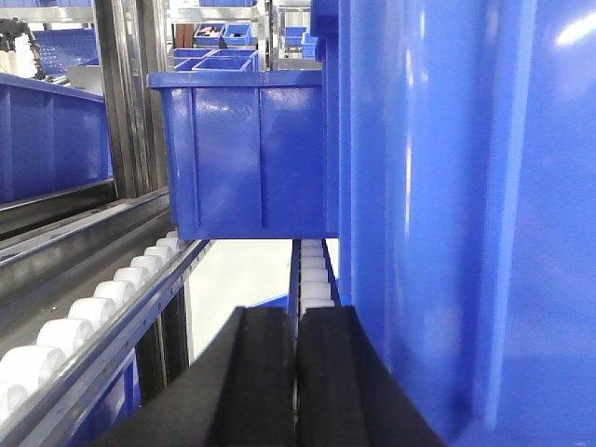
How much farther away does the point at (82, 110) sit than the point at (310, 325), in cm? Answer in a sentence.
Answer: Taking the point at (310, 325) as the reference, the point at (82, 110) is farther away by 77.2 cm.
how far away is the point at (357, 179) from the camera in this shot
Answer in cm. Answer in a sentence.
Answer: The distance from the camera to the point at (357, 179) is 15.0 cm.
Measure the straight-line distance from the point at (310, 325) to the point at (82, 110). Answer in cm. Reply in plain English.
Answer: Straight-line distance, the point at (310, 325) to the point at (82, 110): 88.7 cm.
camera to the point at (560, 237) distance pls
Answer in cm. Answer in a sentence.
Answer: Relative to the camera, the point at (560, 237) sits at a depth of 13.3 cm.
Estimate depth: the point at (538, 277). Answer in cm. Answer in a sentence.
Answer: Seen from the camera, the point at (538, 277) lies at a depth of 13.7 cm.
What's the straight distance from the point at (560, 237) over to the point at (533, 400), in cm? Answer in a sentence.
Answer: Measured in 3D, the distance from the point at (560, 237) to the point at (533, 400) is 5.6 cm.
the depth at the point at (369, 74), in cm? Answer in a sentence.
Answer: The point at (369, 74) has a depth from the camera of 13.6 cm.
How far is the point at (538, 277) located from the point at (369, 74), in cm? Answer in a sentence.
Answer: Taking depth into account, the point at (538, 277) and the point at (369, 74) are 7.8 cm apart.
